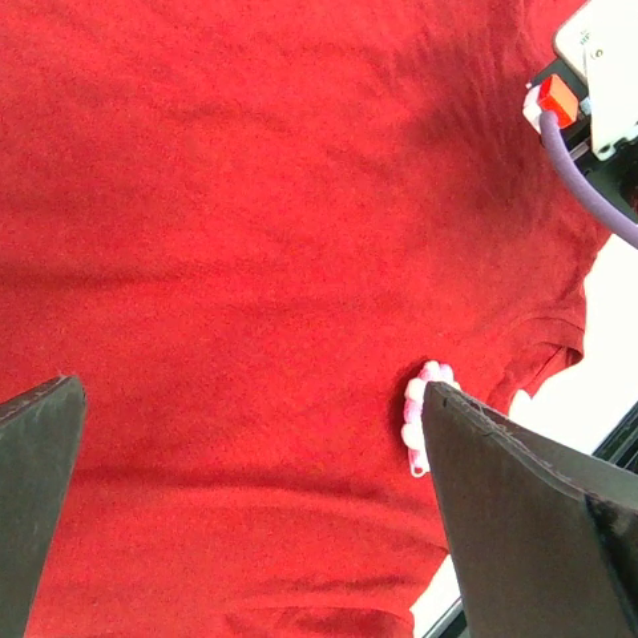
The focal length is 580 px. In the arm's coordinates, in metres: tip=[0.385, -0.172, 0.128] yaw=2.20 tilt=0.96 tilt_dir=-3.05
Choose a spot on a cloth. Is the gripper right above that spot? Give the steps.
Cloth: at (213, 205)
Where the gripper would land: (104, 342)
Offset right in the picture ≈ 0.052 m
Offset up in the picture ≈ 0.058 m
Picture right, in the arm's axes = (cos(yaw), sin(yaw)) = (cos(2.20), sin(2.20)) = (-0.589, 0.808)
Picture up, in the arm's axes = (-sin(yaw), cos(yaw)) = (-0.808, -0.589)
Move = offset right * picture right + offset up * picture up = 0.052 * (-0.589, 0.808) + 0.058 * (-0.808, -0.589) = (-0.077, 0.008) m
New position = tip + move = (0.385, -0.172) + (-0.077, 0.008) = (0.308, -0.164) m
Distance to move = sqrt((-0.077)^2 + 0.008^2) = 0.077 m
Lined up (within 0.02 m)? 0.077 >= 0.02, so no
